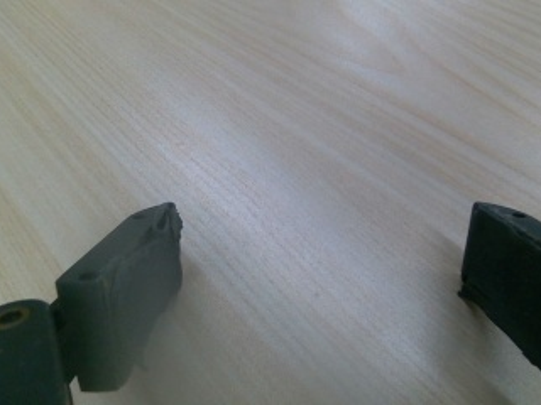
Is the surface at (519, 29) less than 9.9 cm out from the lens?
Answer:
No.
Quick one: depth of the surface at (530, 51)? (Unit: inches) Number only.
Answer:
5.7
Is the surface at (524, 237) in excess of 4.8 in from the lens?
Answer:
No.
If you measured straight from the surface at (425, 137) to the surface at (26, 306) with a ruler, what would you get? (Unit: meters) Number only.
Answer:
0.121
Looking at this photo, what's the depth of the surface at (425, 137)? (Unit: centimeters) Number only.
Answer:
12.7
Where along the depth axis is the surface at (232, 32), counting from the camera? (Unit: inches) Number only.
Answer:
6.2
